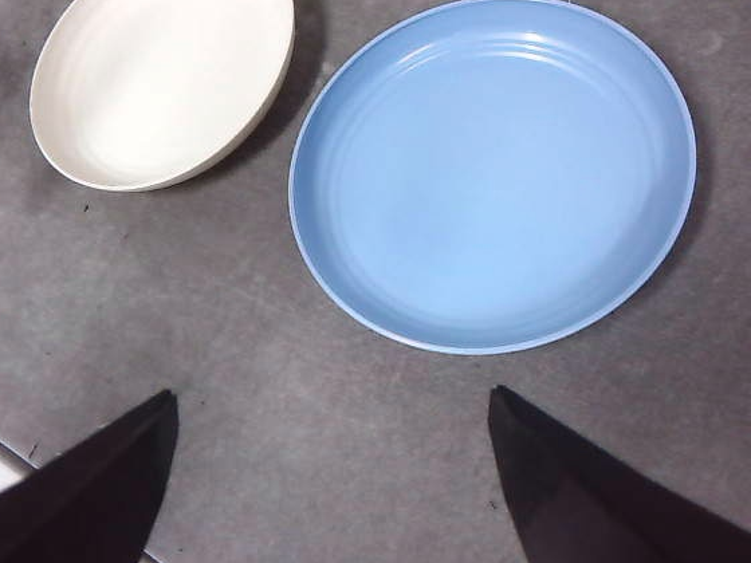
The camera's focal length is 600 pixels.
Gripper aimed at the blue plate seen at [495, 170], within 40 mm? No
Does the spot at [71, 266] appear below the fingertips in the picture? No.
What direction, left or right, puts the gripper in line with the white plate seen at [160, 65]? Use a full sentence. Aligning the TCP with the white plate seen at [160, 65] requires a shift to the left.
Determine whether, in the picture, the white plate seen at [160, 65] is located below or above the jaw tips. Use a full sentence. The white plate seen at [160, 65] appears above the jaw tips in the picture.
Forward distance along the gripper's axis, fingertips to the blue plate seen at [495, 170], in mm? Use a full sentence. Counting only the direction the gripper points, the blue plate seen at [495, 170] is ahead of the jaw tips by 217 mm.
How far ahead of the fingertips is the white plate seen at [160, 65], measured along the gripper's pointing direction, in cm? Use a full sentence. The approach-axis offset between the TCP and the white plate seen at [160, 65] is 34.8 cm.
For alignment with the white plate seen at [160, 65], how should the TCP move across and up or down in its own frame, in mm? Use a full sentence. To center the white plate seen at [160, 65] on the tool axis, the gripper moves 122 mm left and 48 mm up.
